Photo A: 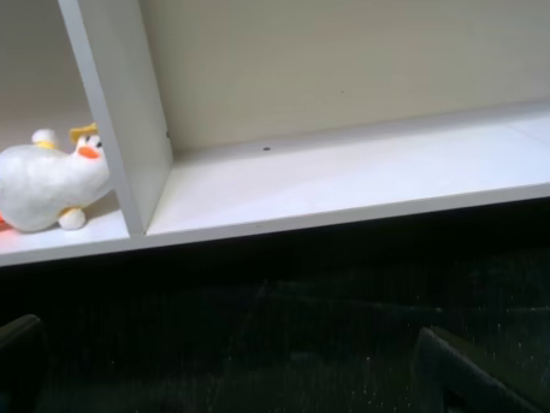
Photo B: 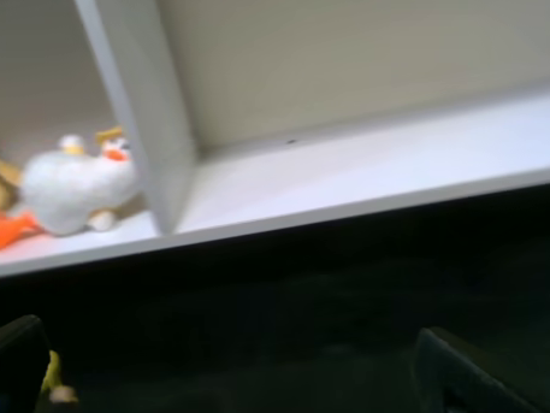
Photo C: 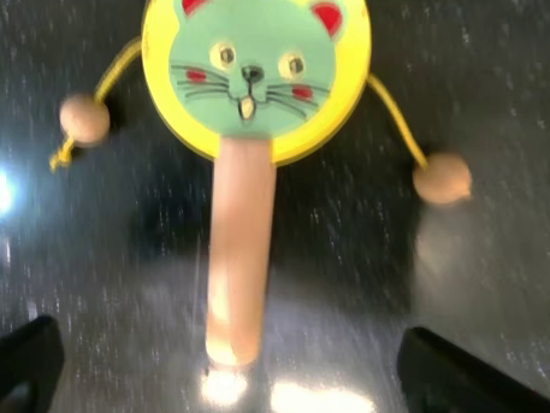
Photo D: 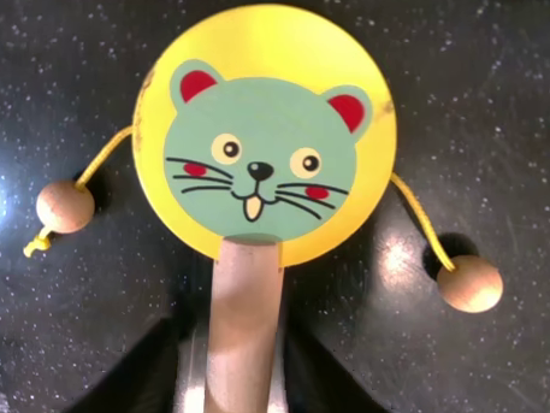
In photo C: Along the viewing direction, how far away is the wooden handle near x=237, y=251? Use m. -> 0.093 m, roughly.
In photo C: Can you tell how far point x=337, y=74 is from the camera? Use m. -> About 0.086 m from the camera.
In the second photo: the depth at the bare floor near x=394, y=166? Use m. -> The depth is 0.357 m.
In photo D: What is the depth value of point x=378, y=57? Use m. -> Around 0.081 m.
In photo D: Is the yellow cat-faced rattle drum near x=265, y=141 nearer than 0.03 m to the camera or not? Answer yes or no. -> No.
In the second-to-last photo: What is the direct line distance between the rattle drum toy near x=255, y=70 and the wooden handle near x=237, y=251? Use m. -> The distance is about 0.041 m.
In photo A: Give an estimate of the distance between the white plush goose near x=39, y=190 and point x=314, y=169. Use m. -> 0.251 m or so.
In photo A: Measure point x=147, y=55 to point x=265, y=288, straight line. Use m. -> I'd say 0.264 m.
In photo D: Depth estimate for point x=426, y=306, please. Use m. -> 0.096 m from the camera.
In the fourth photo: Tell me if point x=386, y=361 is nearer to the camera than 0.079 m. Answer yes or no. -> No.
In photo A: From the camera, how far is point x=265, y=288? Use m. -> Estimated at 0.386 m.
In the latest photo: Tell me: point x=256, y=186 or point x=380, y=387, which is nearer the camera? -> Should be point x=256, y=186.
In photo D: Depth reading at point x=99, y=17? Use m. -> Around 0.076 m.
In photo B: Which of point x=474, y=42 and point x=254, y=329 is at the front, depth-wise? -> Point x=254, y=329 is nearer the lens.
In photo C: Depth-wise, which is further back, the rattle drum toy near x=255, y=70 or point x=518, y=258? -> Point x=518, y=258 lies farther out.
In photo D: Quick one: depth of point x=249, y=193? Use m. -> About 0.073 m.
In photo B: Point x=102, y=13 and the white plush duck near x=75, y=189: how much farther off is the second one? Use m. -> 0.077 m.
